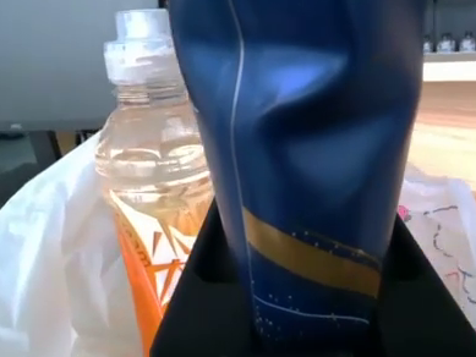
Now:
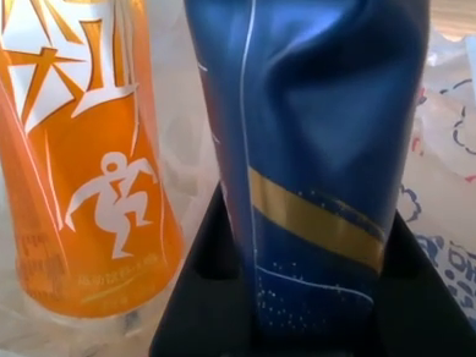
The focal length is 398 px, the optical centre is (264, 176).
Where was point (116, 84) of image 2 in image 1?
hidden
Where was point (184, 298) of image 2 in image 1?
on the gripper
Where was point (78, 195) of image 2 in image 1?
hidden
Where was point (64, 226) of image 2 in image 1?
hidden
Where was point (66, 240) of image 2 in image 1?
out of view
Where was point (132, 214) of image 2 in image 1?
hidden
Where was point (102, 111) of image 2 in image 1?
hidden
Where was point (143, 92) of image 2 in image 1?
hidden
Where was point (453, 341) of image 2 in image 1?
on the gripper
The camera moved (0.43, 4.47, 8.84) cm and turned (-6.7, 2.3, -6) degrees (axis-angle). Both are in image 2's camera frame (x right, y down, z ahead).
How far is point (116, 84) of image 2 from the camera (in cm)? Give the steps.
In image 1: hidden, so can't triangulate
Depth ≈ 12.1 cm
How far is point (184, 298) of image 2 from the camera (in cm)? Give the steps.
In image 1: it moves with the camera, so can't triangulate
Depth ≈ 7.5 cm
